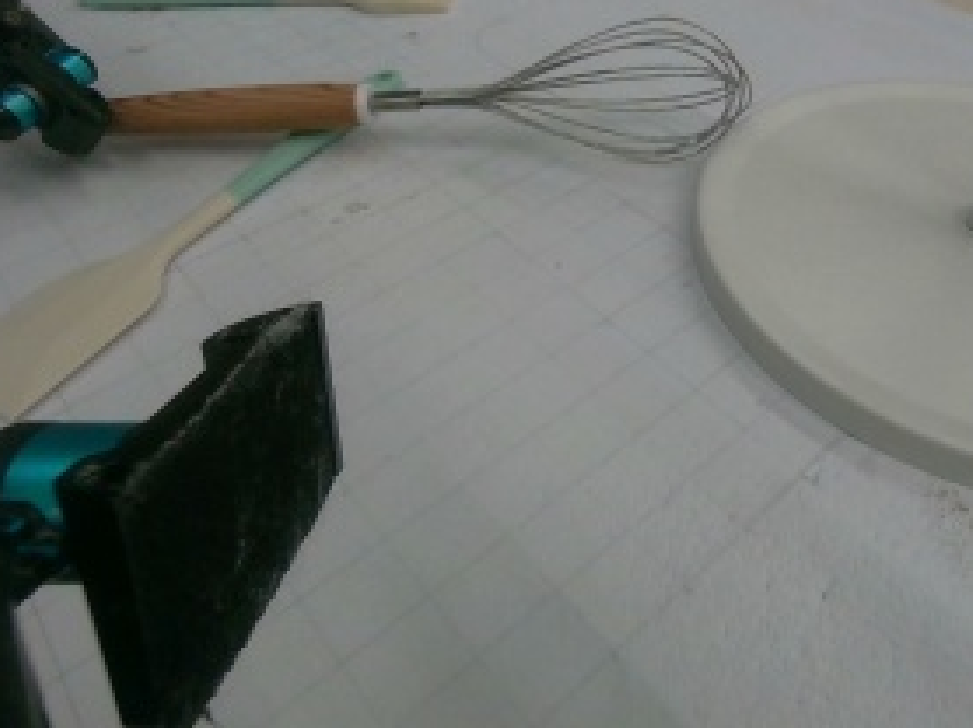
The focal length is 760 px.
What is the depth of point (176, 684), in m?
0.062
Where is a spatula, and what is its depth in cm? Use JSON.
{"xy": [71, 316], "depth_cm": 24.3}
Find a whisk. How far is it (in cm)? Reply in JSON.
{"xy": [642, 92], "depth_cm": 35.2}
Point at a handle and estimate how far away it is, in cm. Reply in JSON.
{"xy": [281, 106], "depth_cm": 29.7}
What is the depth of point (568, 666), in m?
0.171
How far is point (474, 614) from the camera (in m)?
0.179
